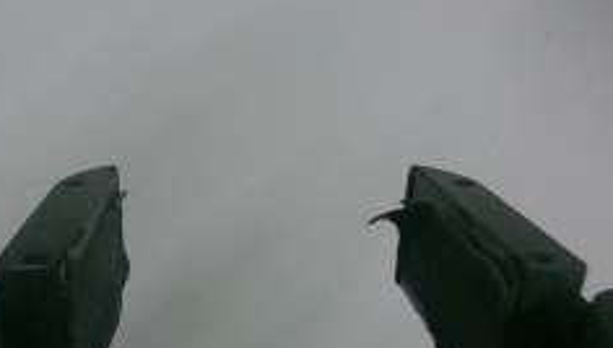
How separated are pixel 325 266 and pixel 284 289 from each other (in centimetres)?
1.7

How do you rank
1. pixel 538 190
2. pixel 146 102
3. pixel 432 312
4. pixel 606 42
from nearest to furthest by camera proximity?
pixel 432 312 < pixel 146 102 < pixel 538 190 < pixel 606 42

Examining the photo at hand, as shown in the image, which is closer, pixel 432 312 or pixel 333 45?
pixel 432 312

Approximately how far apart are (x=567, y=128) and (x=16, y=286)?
0.22 metres

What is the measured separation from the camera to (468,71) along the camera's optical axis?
0.24 m

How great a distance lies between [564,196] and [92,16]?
0.19 m

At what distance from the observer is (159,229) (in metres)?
0.18

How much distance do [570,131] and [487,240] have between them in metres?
0.17

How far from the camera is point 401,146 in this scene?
21.6 centimetres

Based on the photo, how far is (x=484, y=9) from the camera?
25.2 cm

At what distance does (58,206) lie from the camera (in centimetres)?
8.8

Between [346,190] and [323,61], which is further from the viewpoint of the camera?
[323,61]

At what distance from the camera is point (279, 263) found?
0.19 m

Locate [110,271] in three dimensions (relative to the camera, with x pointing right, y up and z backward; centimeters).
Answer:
(-3.3, -1.6, -9.1)

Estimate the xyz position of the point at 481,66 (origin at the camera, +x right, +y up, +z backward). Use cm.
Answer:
(6.8, 4.2, -23.9)

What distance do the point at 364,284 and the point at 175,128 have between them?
3.35 inches

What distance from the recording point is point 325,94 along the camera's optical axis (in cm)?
21.8

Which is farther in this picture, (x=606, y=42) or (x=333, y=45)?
(x=606, y=42)

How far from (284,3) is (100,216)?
164 mm

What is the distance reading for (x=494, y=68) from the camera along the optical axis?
24.0 cm

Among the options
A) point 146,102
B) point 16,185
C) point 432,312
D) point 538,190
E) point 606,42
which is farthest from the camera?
point 606,42

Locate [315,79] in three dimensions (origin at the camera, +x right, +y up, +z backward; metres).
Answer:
(0.003, 0.036, -0.220)

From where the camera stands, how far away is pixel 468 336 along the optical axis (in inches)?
3.45
